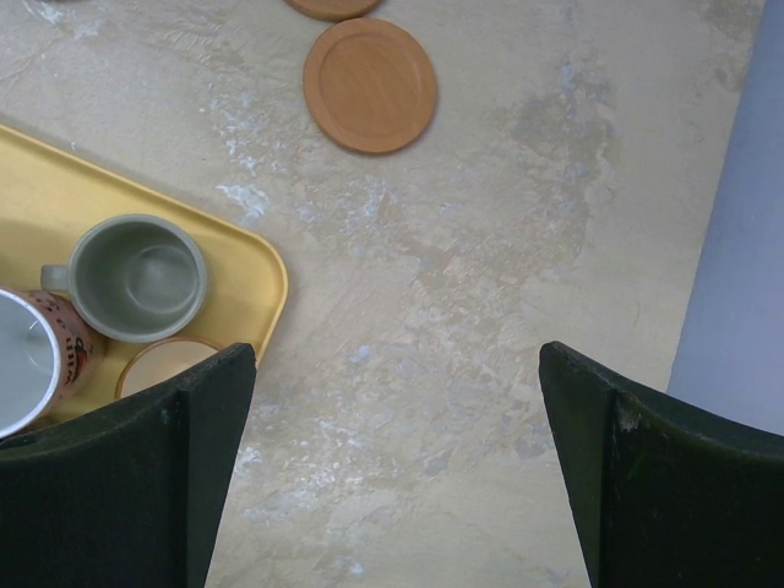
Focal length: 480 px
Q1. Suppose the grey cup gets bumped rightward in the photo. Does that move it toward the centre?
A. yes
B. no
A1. A. yes

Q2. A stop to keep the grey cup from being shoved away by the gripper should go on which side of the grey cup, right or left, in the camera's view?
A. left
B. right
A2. A. left

